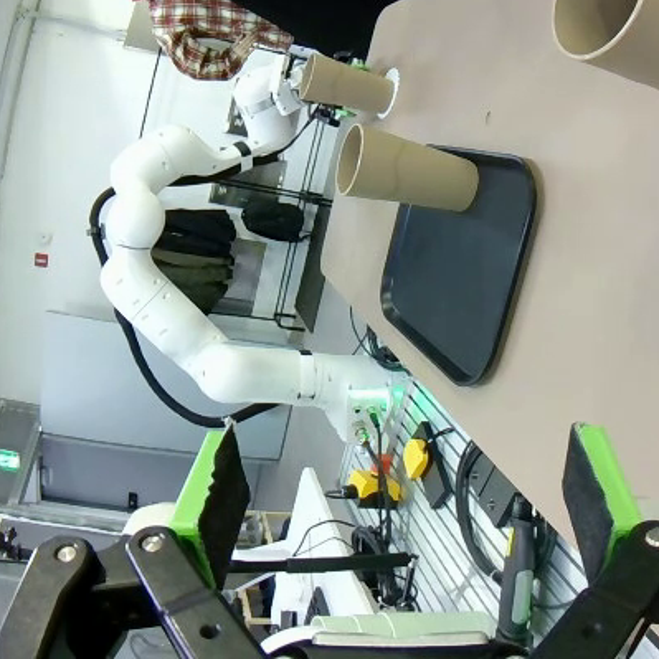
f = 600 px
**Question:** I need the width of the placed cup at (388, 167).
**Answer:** around 7.1 centimeters

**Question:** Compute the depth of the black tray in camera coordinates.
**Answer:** around 74.5 centimeters

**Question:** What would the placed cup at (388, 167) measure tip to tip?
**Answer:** around 17.2 centimeters

